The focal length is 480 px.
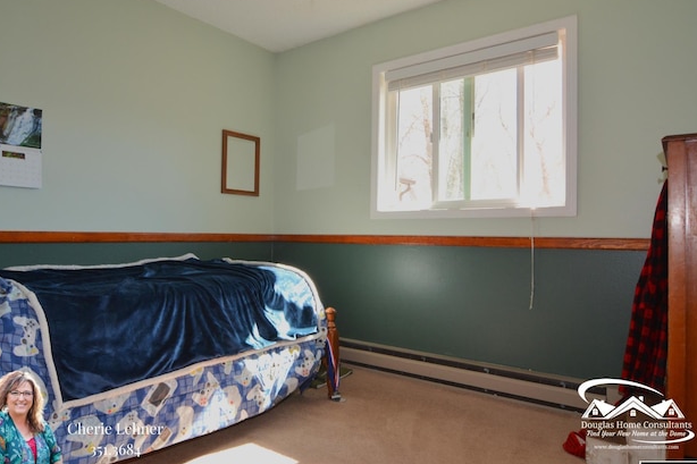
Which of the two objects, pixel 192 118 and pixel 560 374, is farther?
pixel 192 118

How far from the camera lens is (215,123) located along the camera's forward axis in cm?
356

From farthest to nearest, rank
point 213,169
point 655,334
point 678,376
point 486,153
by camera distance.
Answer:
1. point 213,169
2. point 486,153
3. point 655,334
4. point 678,376

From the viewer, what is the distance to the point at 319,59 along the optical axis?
147 inches

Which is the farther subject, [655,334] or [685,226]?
[655,334]

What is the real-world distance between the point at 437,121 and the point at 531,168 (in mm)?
705

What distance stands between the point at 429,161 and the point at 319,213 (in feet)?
3.15

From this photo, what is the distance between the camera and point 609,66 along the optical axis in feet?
8.34

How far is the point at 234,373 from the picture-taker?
2.16 meters

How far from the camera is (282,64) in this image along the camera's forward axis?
3992 mm

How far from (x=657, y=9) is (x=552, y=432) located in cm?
217

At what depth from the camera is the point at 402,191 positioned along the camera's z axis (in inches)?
133

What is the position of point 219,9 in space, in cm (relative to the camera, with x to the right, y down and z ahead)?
(-88, -152, 326)

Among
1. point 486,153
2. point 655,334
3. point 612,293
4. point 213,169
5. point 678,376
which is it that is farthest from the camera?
point 213,169

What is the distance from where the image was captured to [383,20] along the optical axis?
3.39 m

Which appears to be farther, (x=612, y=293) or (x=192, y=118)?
(x=192, y=118)

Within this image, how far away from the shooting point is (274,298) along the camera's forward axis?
2.45 metres

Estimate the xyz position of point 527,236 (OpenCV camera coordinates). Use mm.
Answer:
(1035, 26, 2766)

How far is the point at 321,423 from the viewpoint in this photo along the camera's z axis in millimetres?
2382

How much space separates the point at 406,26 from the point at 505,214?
4.85 feet

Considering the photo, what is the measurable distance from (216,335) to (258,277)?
43cm

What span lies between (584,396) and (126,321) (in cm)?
225

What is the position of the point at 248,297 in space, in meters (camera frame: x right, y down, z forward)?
(-0.49, 0.32, 2.33)
